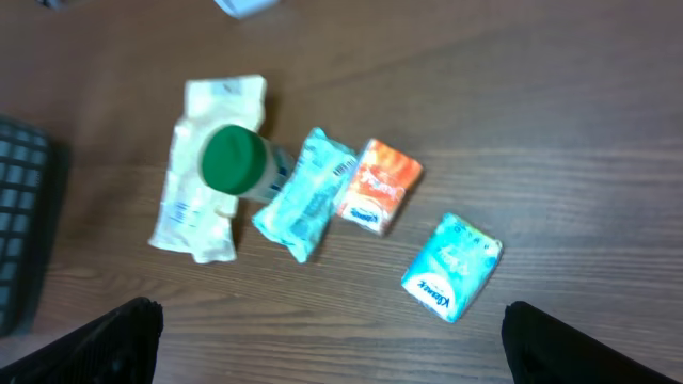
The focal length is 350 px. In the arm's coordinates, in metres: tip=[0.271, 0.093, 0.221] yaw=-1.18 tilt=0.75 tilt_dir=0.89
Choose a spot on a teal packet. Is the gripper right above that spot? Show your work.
Teal packet: at (446, 275)
Going straight down, the gripper lands at: (443, 284)
Error right in the picture ≈ 0.003 m
Error up in the picture ≈ 0.007 m
Picture right, in the arm's axes = (cos(yaw), sin(yaw)) = (cos(-1.18), sin(-1.18)) = (0.381, -0.925)
Picture up, in the arm's axes = (-sin(yaw), cos(yaw)) = (0.925, 0.381)
Move = error right * picture right + error up * picture up = 0.003 * (0.381, -0.925) + 0.007 * (0.925, 0.381) = (0.008, 0.000) m
Goal = tip + move = (0.271, 0.093) + (0.008, 0.000) = (0.279, 0.093) m
Distance to move = sqrt(0.008^2 + 0.000^2) = 0.008 m
Lined up (within 0.02 m)? 0.008 < 0.02, so yes
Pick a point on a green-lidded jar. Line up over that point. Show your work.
Green-lidded jar: at (245, 164)
Going straight down, the gripper lands at: (443, 284)
Error right in the picture ≈ -0.161 m
Error up in the picture ≈ 0.104 m
Picture right, in the arm's axes = (cos(yaw), sin(yaw)) = (cos(-1.18), sin(-1.18)) = (0.381, -0.925)
Picture up, in the arm's axes = (-sin(yaw), cos(yaw)) = (0.925, 0.381)
Move = error right * picture right + error up * picture up = -0.161 * (0.381, -0.925) + 0.104 * (0.925, 0.381) = (0.035, 0.189) m
Goal = tip + move = (0.271, 0.093) + (0.035, 0.189) = (0.306, 0.282) m
Distance to move = sqrt(0.035^2 + 0.189^2) = 0.192 m
Lined up already (within 0.02 m)? 0.192 >= 0.02, so no
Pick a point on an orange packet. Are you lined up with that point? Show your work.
Orange packet: at (387, 172)
Going straight down, the gripper lands at: (443, 284)
Error right in the picture ≈ -0.041 m
Error up in the picture ≈ 0.096 m
Picture right, in the arm's axes = (cos(yaw), sin(yaw)) = (cos(-1.18), sin(-1.18)) = (0.381, -0.925)
Picture up, in the arm's axes = (-sin(yaw), cos(yaw)) = (0.925, 0.381)
Move = error right * picture right + error up * picture up = -0.041 * (0.381, -0.925) + 0.096 * (0.925, 0.381) = (0.073, 0.075) m
Goal = tip + move = (0.271, 0.093) + (0.073, 0.075) = (0.344, 0.168) m
Distance to move = sqrt(0.073^2 + 0.075^2) = 0.105 m
Lined up (within 0.02 m)? 0.105 >= 0.02, so no
